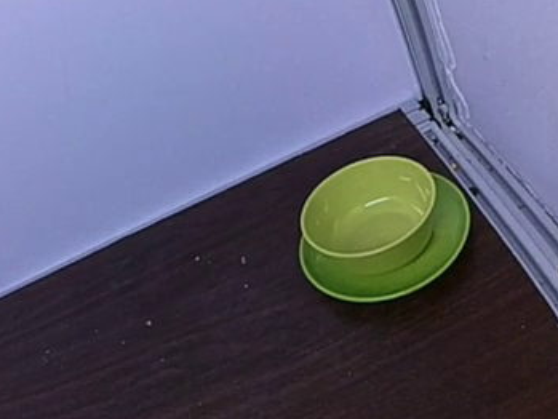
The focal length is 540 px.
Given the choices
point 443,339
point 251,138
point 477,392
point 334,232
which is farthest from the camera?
point 251,138

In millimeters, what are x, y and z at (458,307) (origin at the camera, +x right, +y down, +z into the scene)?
(135, 74, 390)

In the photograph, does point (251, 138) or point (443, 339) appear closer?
point (443, 339)

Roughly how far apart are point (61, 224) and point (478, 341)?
51.6cm

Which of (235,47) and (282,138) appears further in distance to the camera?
(282,138)

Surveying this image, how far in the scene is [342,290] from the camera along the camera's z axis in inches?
16.81

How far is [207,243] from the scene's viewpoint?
0.57 meters

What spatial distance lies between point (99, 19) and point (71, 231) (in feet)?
0.91

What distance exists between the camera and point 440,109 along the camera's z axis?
1.996 feet

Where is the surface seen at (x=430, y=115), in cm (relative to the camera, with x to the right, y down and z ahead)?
(17.6, -10.8, 60.7)

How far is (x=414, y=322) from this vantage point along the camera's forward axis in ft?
1.31

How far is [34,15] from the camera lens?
0.50 meters

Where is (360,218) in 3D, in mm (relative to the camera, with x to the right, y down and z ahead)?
(71, 8, 473)

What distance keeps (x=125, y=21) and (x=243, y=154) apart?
207 mm

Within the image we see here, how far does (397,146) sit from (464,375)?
275mm

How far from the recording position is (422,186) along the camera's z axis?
430 millimetres

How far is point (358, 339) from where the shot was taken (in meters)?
0.41

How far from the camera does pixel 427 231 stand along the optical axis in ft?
1.33

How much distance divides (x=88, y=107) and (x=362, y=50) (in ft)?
1.02

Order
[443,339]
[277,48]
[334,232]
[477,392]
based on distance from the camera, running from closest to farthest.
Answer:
[477,392] → [443,339] → [334,232] → [277,48]

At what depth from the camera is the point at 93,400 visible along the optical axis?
0.47 metres

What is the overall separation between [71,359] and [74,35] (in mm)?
338

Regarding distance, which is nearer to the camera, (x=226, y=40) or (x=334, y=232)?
(x=334, y=232)
